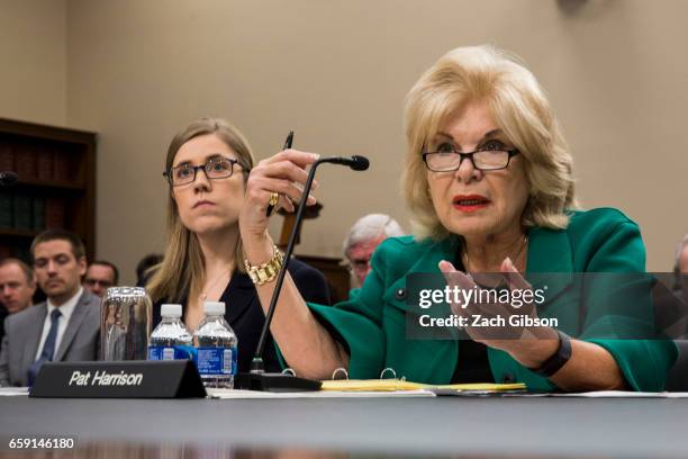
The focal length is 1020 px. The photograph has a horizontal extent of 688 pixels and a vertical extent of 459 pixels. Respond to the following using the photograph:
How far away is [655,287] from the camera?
2.04 m

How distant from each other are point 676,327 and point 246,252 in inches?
36.9

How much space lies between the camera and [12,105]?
341 inches

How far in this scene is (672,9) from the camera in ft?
17.3

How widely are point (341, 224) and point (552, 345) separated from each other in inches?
206

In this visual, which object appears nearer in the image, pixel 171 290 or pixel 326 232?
pixel 171 290

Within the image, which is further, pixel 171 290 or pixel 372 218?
pixel 372 218

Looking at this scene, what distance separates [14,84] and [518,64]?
282 inches

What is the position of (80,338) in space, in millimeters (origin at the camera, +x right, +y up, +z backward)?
(-1344, -553, -5199)

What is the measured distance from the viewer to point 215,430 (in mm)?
932

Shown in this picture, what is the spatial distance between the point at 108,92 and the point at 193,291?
5.93 metres

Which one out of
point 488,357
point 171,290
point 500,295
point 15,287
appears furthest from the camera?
point 15,287

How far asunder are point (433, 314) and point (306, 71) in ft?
16.4

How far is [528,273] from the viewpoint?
2156mm

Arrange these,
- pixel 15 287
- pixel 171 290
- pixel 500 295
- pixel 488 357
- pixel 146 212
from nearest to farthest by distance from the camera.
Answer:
pixel 500 295 < pixel 488 357 < pixel 171 290 < pixel 15 287 < pixel 146 212

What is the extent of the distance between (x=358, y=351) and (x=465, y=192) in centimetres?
41

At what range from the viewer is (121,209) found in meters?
8.48

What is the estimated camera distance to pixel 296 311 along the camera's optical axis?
7.03 feet

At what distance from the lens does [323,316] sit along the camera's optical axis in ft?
7.30

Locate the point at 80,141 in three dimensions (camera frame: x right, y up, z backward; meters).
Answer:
(-2.23, 0.75, -8.63)

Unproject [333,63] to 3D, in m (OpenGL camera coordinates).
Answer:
(-0.07, 1.13, -6.95)

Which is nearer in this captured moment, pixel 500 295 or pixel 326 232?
pixel 500 295

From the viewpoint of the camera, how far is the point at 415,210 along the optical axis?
7.96 feet
